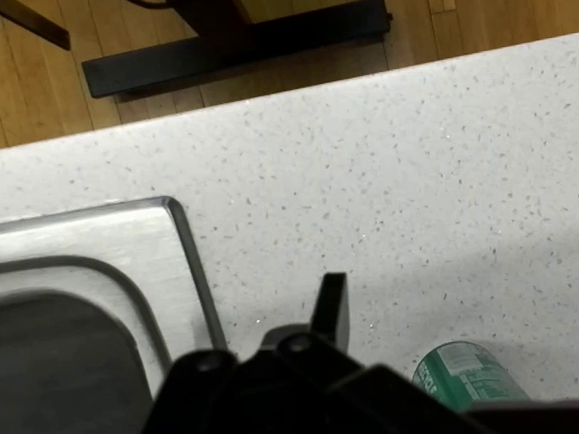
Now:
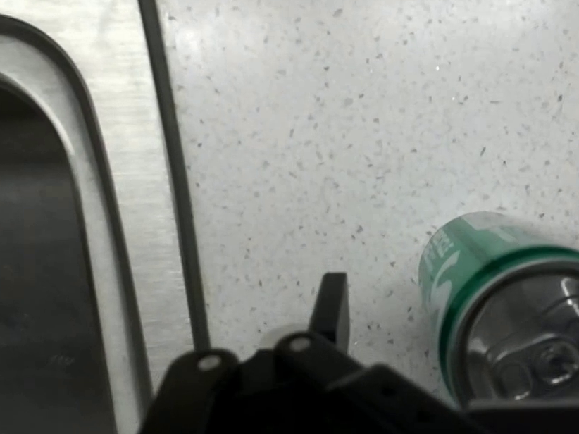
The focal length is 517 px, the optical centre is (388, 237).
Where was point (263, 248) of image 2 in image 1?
hidden
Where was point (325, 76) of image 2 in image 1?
[323, 261]
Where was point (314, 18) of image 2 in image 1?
[310, 222]
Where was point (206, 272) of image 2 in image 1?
hidden
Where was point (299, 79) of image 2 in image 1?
[304, 265]
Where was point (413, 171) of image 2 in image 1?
[396, 318]
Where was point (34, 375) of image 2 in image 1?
out of view
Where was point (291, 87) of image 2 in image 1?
[299, 272]
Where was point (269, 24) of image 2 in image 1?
[277, 230]
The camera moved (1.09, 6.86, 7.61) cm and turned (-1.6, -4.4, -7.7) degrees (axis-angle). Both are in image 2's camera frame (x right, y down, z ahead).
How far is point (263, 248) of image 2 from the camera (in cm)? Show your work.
In image 1: hidden, so can't triangulate
Depth by eye ≈ 22.6 cm
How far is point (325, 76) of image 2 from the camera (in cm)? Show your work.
In image 1: (323, 261)
Lens distortion: small
Corrected for the turn = (323, 261) rotated by (1.6, 4.4, 7.7) degrees = (361, 240)
Disparity in y = 240 - 76 = 164 px
Pixels from centre = 240 - 237 = 3 px
Depth = (focal length * move down - pixels from centre * move ahead) / disparity = (517 * 6.86 - 3 * 7.61) / 164 = (3546.62 - 22.83) / 164 = 3523.79 / 164 = 21.5 cm
